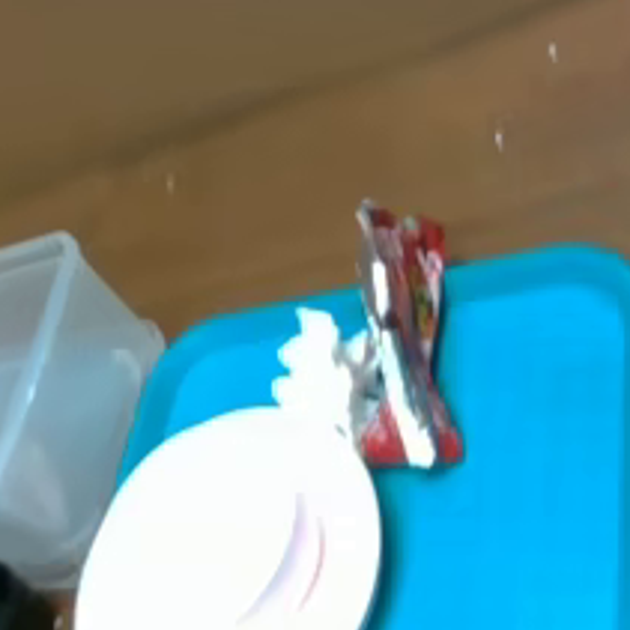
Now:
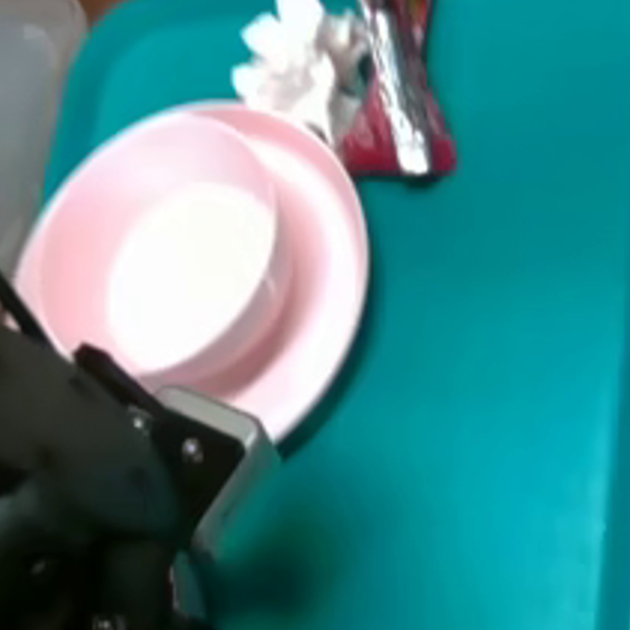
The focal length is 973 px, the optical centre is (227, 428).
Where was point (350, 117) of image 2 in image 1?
[370, 417]
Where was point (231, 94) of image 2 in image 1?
[271, 401]
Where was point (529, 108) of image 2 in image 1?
[525, 406]
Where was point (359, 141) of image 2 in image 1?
[375, 437]
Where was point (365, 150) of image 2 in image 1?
[380, 445]
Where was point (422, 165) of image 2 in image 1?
[429, 457]
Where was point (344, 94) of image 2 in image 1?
[367, 398]
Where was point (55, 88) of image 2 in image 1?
[134, 399]
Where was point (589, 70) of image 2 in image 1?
[575, 371]
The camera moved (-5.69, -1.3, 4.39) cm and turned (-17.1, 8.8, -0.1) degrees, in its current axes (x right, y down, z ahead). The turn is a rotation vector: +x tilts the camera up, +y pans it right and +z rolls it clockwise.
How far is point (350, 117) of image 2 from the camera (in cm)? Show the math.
Match in image 1: (370, 417)
Lens distortion: small
Corrected for the turn = (370, 417) rotated by (17.1, -8.8, 0.1) degrees = (222, 118)
Parallax in x = 222 − 350 = -128 px
Pixels from centre = 222 − 227 = -5 px
Depth = (focal length × move right − pixels from centre × move ahead) ÷ parallax = (973 × (-5.69) − (-5) × 4.39) ÷ (-128) = (-5536.37 − (-21.95)) ÷ (-128) = -5514.42 ÷ (-128) = 43.1 cm
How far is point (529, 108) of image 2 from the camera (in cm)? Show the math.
Match in image 1: (525, 406)
Lens distortion: small
Corrected for the turn = (525, 406) rotated by (17.1, -8.8, 0.1) degrees = (378, 110)
Parallax in x = 378 − 529 = -151 px
Pixels from centre = 378 − 227 = 151 px
Depth = (focal length × move right − pixels from centre × move ahead) ÷ parallax = (973 × (-5.69) − 151 × 4.39) ÷ (-151) = (-5536.37 − 662.89) ÷ (-151) = -6199.26 ÷ (-151) = 41.1 cm
